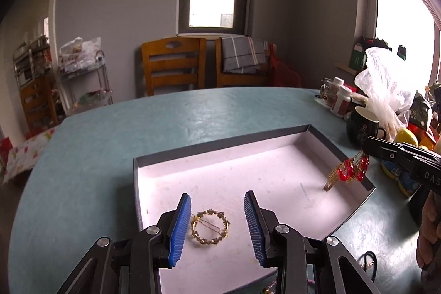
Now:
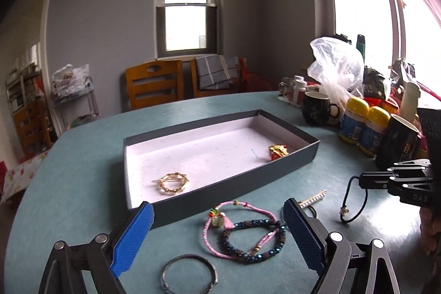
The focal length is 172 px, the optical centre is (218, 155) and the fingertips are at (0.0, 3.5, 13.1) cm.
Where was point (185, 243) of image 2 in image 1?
out of view
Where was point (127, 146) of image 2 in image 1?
[138, 167]
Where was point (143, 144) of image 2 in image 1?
[161, 165]
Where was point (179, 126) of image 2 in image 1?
[211, 144]
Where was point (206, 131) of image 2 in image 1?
[244, 149]
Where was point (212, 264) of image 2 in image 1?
out of view
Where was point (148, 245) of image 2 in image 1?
out of view
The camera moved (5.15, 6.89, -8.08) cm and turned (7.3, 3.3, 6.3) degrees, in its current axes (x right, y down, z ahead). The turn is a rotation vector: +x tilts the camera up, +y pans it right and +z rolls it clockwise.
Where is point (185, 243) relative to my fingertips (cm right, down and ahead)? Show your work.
Same point in image 1: out of view, so can't triangulate
Estimated depth ~ 16.0 cm
Right of the camera ~ -3.5 cm
Down from the camera ~ 9.2 cm
Offset = (right, down, depth) - fingertips = (-3.5, 9.2, 16.0) - (0.0, 3.5, 13.1) = (-3.5, 5.7, 2.9) cm
Is that point where the fingertips would close? no
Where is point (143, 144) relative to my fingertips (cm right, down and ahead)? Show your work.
Same point in image 1: (161, 165)
Lens distortion: small
Without the rotation = (161, 165) rotated by (-7.3, -3.3, -6.3) degrees = (151, 195)
Parallax in y = 195 - 144 = 51 px
Pixels from centre = 195 - 155 = 40 px
Depth = (focal length * move down - pixels from centre * move ahead) / parallax = (172 * 6.89 - 40 * (-8.08)) / 51 = (1185.08 - (-323.2)) / 51 = 1508.28 / 51 = 29.6 cm
Right of the camera ~ -13.9 cm
Down from the camera ~ -2.0 cm
Offset = (right, down, depth) - fingertips = (-13.9, -2.0, 29.6) - (0.0, 3.5, 13.1) = (-13.9, -5.5, 16.5) cm
Is that point where the fingertips would close? no
